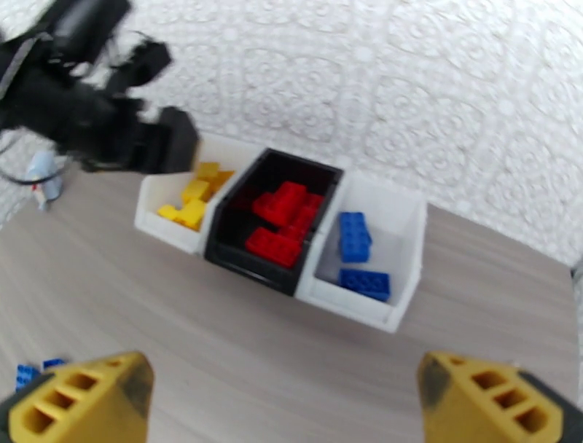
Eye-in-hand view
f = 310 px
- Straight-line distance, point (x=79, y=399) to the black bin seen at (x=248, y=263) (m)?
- 0.294 m
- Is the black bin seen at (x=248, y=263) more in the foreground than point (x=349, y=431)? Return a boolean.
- False
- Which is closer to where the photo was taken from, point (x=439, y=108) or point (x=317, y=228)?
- Point (x=317, y=228)
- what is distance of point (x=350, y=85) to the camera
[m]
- 0.453 m
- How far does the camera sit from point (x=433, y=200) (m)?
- 0.521 m
